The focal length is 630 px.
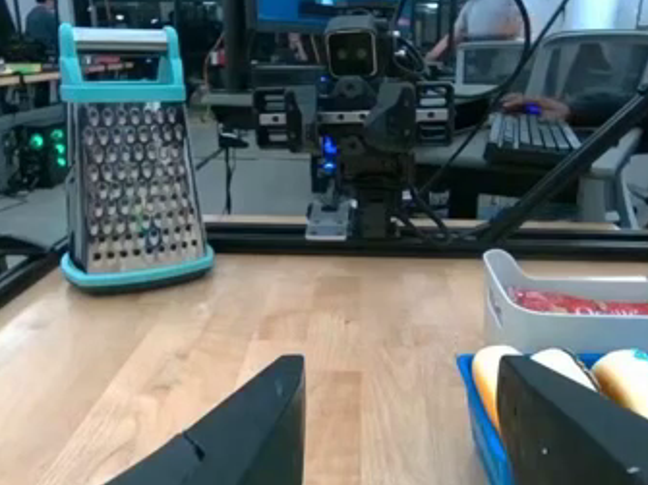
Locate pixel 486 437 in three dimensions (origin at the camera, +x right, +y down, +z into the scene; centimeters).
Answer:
(8.5, 10.2, 32.1)

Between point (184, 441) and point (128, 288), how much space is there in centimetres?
61.5

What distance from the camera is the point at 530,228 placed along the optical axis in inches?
32.11

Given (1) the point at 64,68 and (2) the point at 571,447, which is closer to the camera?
(2) the point at 571,447

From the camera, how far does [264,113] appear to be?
589 mm

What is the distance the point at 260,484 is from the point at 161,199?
60.5cm

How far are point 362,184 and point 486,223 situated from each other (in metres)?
0.16

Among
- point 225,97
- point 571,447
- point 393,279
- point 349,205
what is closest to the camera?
point 571,447

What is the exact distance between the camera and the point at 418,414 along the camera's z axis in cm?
43.9

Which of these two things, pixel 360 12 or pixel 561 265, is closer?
pixel 360 12

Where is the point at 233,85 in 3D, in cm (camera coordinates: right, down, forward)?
(-17.7, -30.7, 124.9)

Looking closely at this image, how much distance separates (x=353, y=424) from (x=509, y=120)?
830 mm

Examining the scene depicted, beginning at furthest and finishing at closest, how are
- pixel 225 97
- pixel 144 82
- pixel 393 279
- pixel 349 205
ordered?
pixel 225 97 > pixel 349 205 > pixel 393 279 > pixel 144 82

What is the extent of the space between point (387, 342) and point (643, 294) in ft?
0.73

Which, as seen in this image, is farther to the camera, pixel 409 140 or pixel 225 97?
pixel 225 97

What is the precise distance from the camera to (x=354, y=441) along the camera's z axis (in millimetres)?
410

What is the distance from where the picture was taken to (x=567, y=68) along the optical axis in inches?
71.52

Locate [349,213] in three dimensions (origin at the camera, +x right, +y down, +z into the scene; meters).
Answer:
(0.034, -0.037, 0.822)

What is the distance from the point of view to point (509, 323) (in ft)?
1.39

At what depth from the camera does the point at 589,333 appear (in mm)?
400

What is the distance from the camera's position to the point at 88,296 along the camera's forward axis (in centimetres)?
64.3

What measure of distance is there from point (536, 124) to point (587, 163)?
0.42 metres

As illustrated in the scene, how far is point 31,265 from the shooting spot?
26.95 inches
